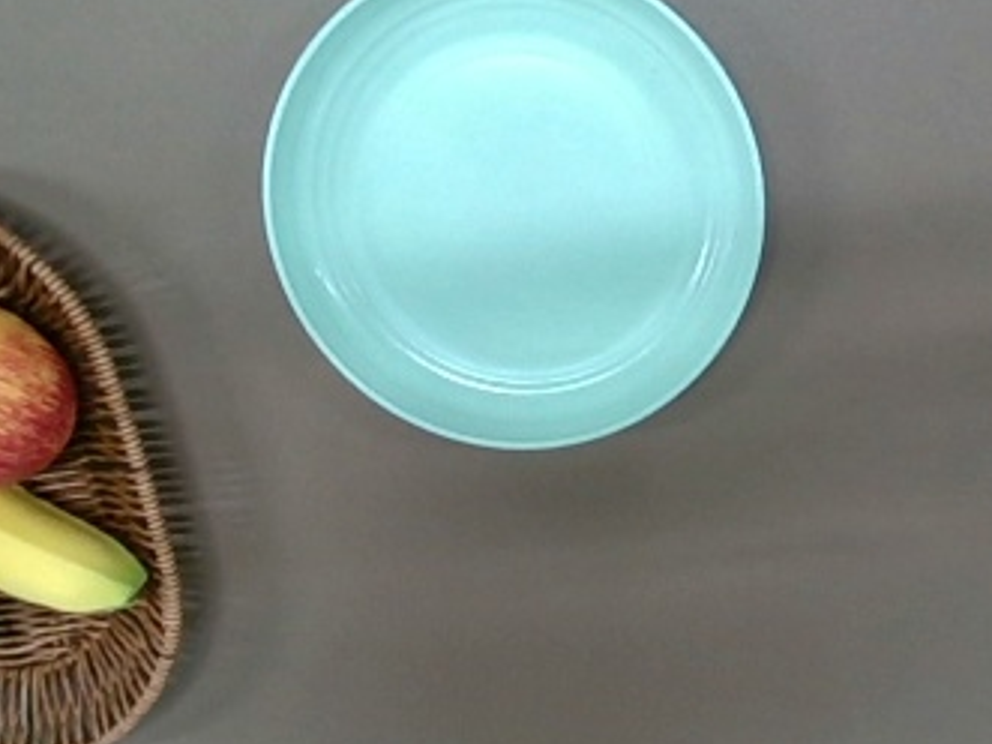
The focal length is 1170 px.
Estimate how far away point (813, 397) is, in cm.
50.8
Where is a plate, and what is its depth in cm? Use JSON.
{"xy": [510, 175], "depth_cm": 47.4}
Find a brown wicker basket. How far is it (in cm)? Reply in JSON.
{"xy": [64, 685], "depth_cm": 54.5}
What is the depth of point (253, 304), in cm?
49.7
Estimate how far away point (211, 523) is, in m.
0.531
